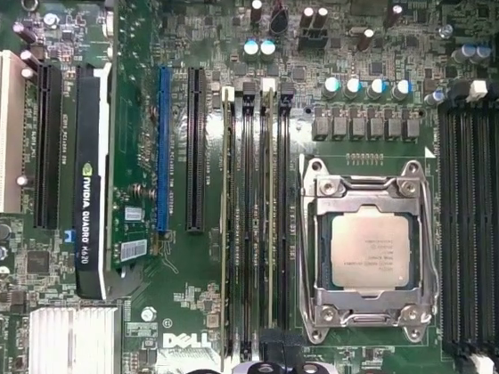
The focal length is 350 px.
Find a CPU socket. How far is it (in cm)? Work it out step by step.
Location: (369, 273)
Endpoints: (367, 177), (368, 326)
Span in the image = √((368 - 367)² + (326 - 177)²) = 149 px
Real span ≈ 8.3 cm
Depth = focal length · real span / span in the image = 350 · 8.3 / 149 = 19.5 cm
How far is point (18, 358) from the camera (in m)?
0.19
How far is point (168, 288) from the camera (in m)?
0.20
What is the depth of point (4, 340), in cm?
19.1
